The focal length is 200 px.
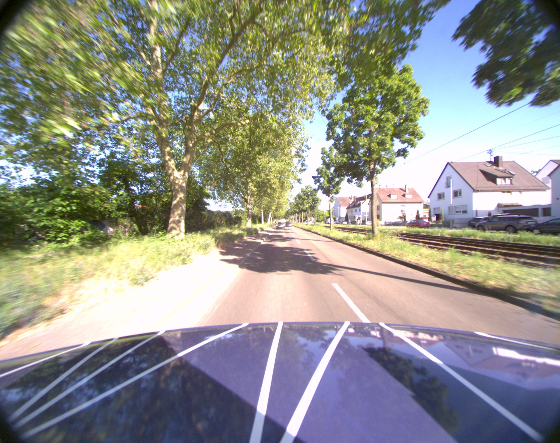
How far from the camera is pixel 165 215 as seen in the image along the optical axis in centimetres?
1733

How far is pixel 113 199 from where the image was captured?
1311 cm

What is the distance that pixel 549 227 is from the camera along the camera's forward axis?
49.9 feet

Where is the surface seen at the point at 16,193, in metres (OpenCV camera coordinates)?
(-12.94, -1.50, 9.64)

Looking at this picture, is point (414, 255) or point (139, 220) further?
point (139, 220)

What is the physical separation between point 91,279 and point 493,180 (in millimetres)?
48390

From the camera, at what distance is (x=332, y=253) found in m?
10.3

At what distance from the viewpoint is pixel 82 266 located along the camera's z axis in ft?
15.0

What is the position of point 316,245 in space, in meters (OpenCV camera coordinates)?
(2.42, 1.51, 13.43)

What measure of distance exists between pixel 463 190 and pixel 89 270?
45.8 metres

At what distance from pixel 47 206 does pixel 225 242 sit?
7634mm

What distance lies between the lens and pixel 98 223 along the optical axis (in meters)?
12.1

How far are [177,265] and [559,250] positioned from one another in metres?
16.8

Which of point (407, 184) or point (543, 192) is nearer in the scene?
point (543, 192)

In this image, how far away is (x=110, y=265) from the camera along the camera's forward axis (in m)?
4.94

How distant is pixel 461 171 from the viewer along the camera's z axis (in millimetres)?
33886

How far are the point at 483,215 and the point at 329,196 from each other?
2864 cm

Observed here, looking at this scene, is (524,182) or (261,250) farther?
(524,182)

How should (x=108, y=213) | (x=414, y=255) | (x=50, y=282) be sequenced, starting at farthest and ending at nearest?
(x=108, y=213), (x=414, y=255), (x=50, y=282)

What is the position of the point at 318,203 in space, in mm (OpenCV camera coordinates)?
(6117, -3291, 31767)

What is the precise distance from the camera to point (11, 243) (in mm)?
8353

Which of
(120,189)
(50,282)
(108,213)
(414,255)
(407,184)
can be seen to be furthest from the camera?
(407,184)

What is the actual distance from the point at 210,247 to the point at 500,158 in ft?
165
